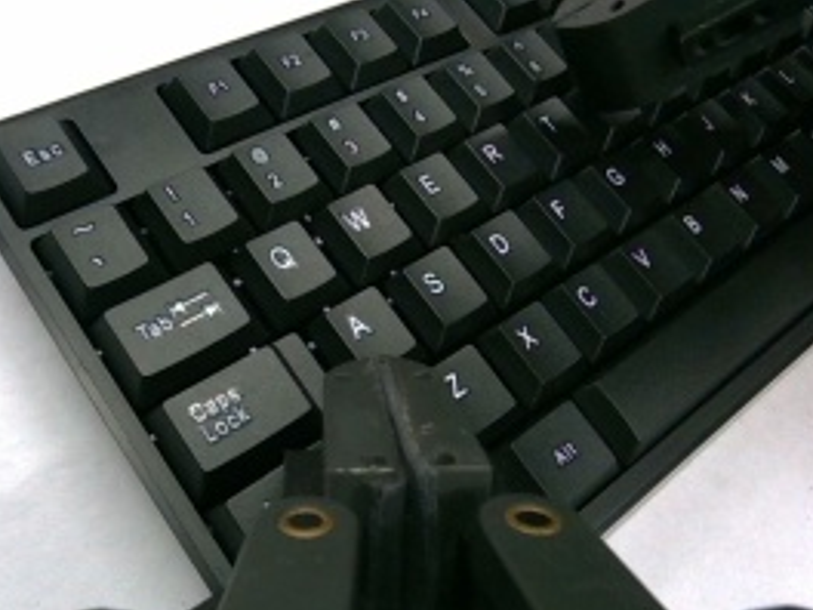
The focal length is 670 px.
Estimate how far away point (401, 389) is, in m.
0.087
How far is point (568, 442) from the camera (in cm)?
12.3
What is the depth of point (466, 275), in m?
0.132
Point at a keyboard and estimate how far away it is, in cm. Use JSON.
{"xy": [358, 189], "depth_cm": 13.4}
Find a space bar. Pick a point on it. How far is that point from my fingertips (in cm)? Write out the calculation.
Where the fingertips would meet: pixel (380, 411), depth ≈ 11.4 cm
Space bar: pixel (669, 374), depth ≈ 13.5 cm
Forward = object depth − fingertip depth = 13.5 − 11.4 = 2.1 cm
Right of the fingertips ≈ 6.1 cm
Down from the fingertips ≈ -0.6 cm
Straight-line distance = √(forward² + right² + down²) = √(2.1² + 6.1² + (-0.6)²) = 6.5 cm
